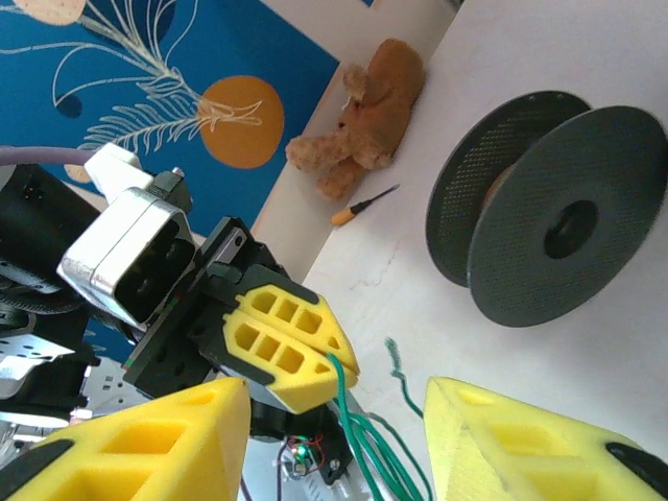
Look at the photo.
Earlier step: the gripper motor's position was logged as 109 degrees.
Can you tell me whether pixel (544,97) or pixel (135,429) is closer to the camera?
Answer: pixel (135,429)
Along the viewing direction, how far away is the black spool at pixel (543,224)?
Answer: ~31.9 centimetres
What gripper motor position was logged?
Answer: The gripper motor's position was logged as 109 degrees.
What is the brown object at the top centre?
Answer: A plush toy
Estimate depth: pixel (383,116).
Answer: ~70.1 centimetres
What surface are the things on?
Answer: They are on a white tabletop.
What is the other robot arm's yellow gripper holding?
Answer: A green cord
